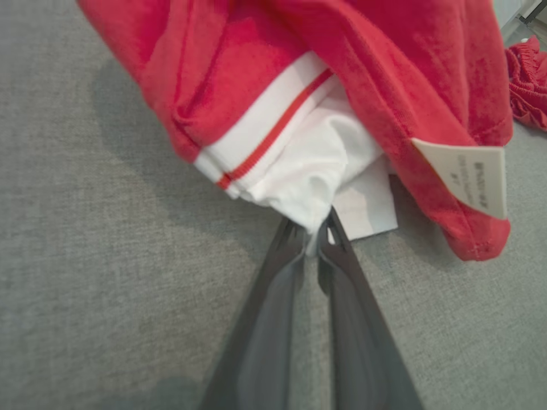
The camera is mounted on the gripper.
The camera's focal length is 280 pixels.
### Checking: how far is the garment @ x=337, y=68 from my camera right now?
0.088 m.

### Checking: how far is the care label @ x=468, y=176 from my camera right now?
0.082 m.

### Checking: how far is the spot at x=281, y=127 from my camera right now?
0.087 m.

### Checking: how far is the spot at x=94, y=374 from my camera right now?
0.080 m.

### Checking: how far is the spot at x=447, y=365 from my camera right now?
0.114 m.

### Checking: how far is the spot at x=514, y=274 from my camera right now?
0.151 m.

